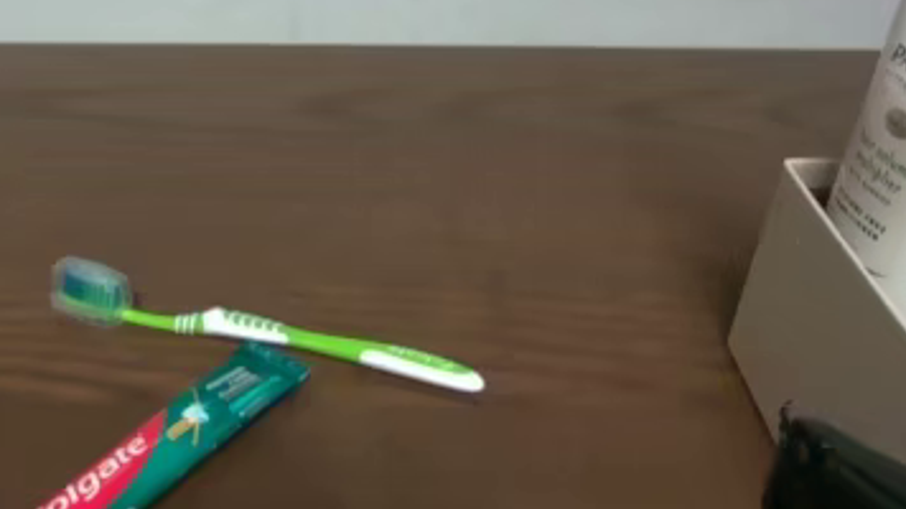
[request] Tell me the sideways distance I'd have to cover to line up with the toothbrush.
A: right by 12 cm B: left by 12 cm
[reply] B
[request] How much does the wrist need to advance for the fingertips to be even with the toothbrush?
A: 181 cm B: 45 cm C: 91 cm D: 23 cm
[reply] D
